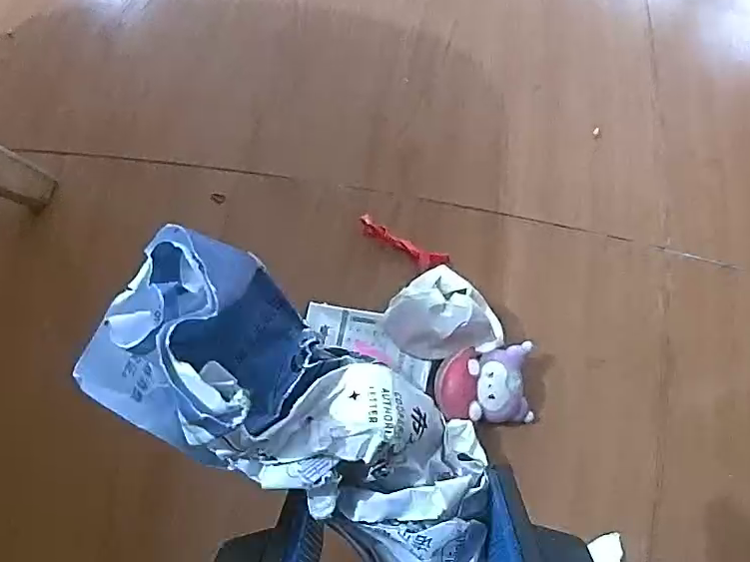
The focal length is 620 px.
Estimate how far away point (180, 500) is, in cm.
44.6
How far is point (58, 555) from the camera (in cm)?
42.4
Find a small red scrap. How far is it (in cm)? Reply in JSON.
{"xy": [374, 228], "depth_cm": 51.7}
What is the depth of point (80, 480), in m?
0.444
